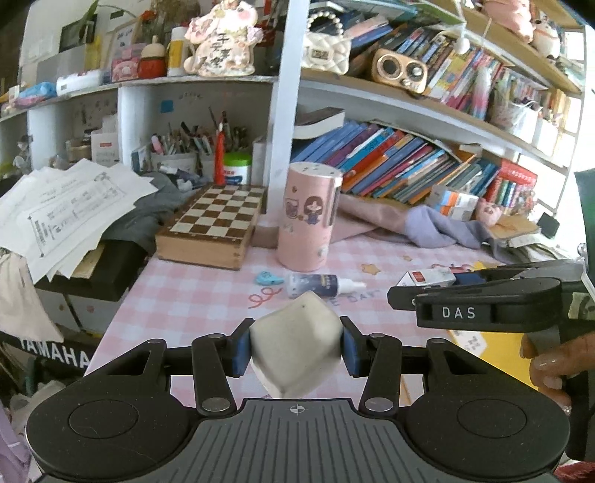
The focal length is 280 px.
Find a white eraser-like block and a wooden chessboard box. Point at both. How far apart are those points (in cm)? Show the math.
White eraser-like block: at (296, 341), depth ≈ 12.1 cm
Wooden chessboard box: at (211, 230), depth ≈ 43.6 cm
Offset across the image ≈ 16.2 cm
Depth offset = 43.6 − 12.1 = 31.5 cm
Straight-line distance = √(offset across the image² + depth offset²) = √(16.2² + 31.5²) = 35.4 cm
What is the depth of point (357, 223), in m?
0.581
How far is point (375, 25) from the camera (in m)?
0.453
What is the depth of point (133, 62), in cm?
46.6
